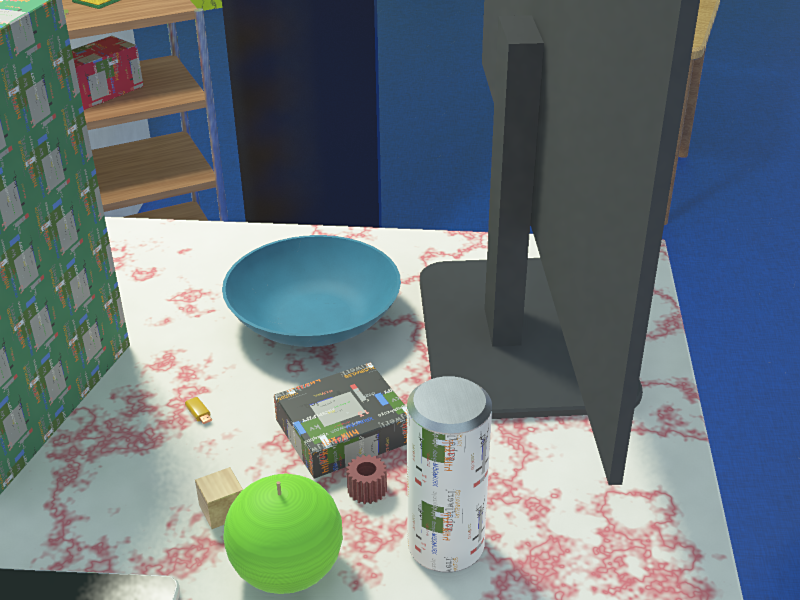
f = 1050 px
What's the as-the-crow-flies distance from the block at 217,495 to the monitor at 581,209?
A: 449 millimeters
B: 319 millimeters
B
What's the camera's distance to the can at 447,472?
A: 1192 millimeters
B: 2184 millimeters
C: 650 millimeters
C
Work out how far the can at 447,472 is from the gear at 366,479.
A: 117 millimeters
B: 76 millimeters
A
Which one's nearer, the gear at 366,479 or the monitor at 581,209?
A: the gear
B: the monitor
B
